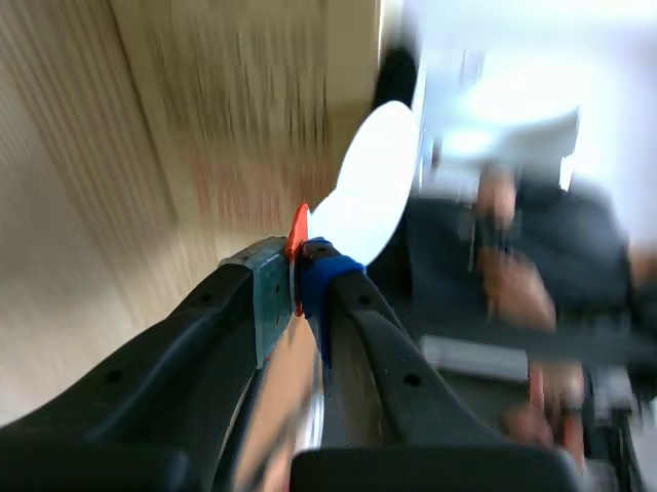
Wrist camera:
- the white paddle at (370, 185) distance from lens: 0.18 m
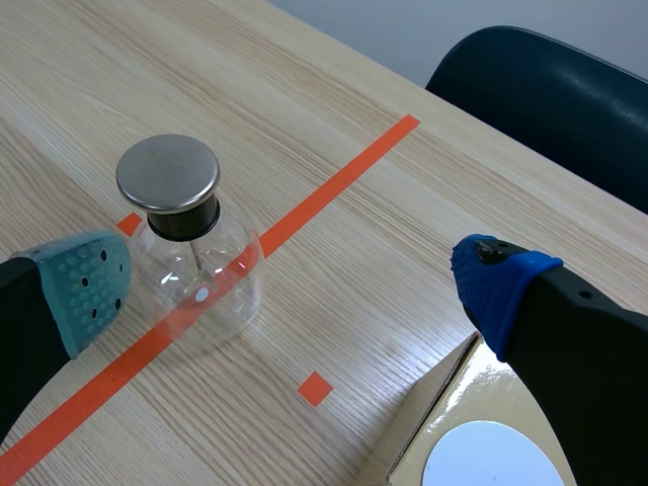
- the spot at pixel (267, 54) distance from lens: 0.52 m
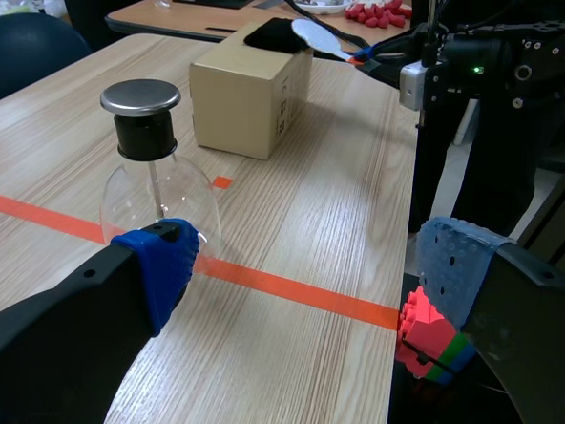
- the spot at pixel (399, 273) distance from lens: 0.34 m
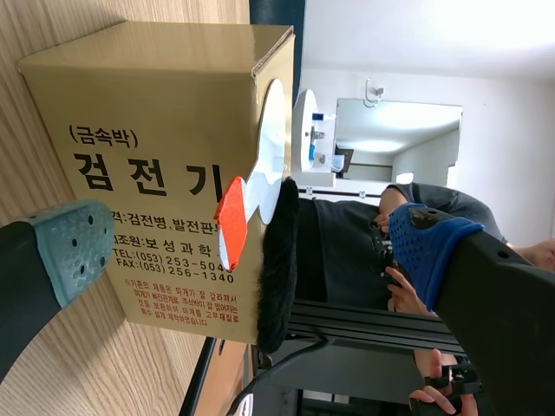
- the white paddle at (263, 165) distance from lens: 0.15 m
